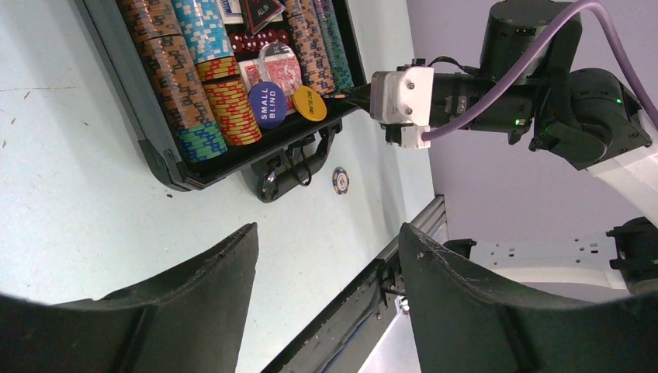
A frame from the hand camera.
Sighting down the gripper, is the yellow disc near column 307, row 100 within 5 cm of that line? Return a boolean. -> False
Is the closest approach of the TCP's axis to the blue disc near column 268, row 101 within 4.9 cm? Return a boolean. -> False
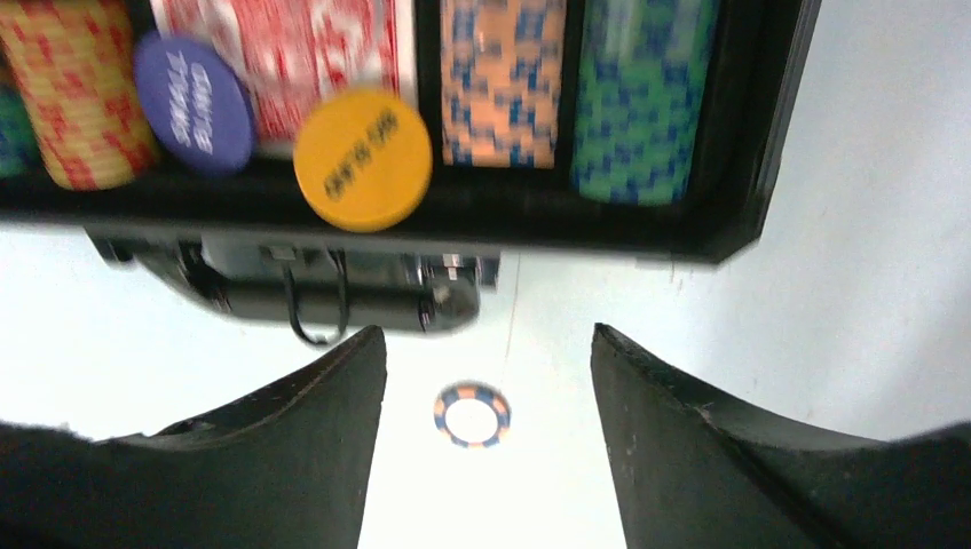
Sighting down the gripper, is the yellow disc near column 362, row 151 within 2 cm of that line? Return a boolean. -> False
